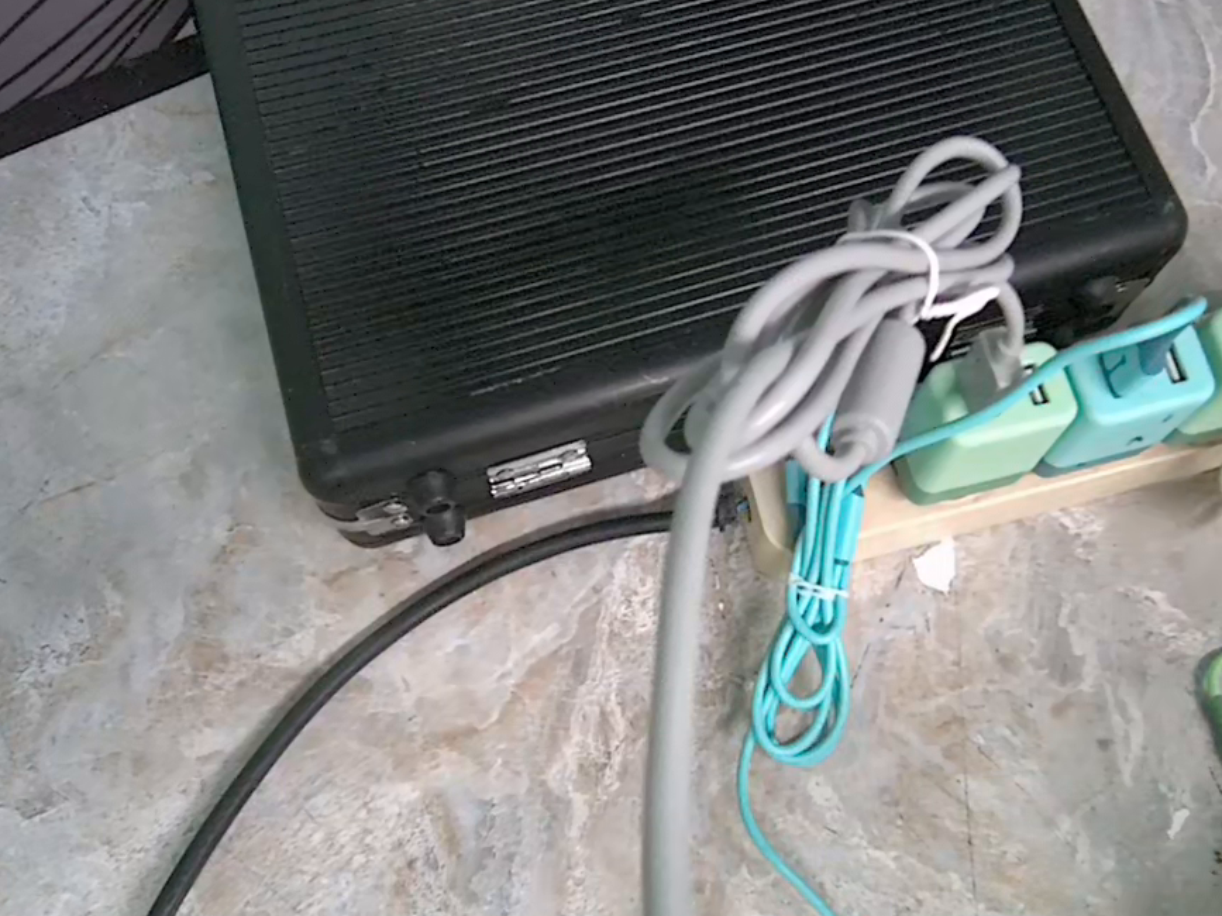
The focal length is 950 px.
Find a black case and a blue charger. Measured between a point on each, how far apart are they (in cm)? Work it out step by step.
Black case: pixel (571, 81), depth ~ 31.4 cm
Blue charger: pixel (1145, 386), depth ~ 27.3 cm
Offset in the image plane ~ 19.8 cm
Depth offset = 31.4 - 27.3 = 4.1 cm
Total distance = sqrt(offset in the image plane**2 + depth offset**2) = sqrt(19.8**2 + 4.1**2) = 20.2 cm
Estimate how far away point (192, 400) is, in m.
0.346
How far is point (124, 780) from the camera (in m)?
0.309
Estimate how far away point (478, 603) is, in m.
0.330
